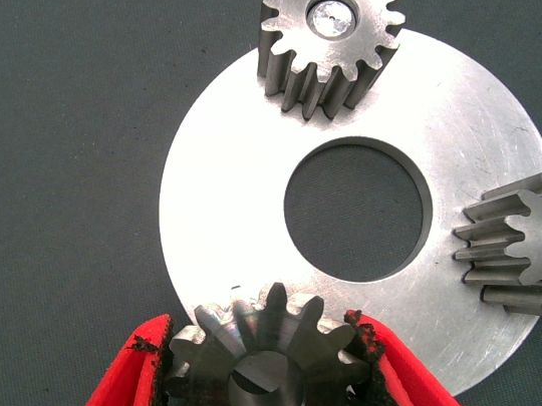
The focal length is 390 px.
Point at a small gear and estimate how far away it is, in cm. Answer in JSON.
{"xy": [505, 234], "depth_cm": 11.0}
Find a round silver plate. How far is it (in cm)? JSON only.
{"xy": [436, 111], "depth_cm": 13.7}
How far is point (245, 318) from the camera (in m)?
0.080
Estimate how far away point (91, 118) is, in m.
0.145
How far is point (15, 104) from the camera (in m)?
0.145
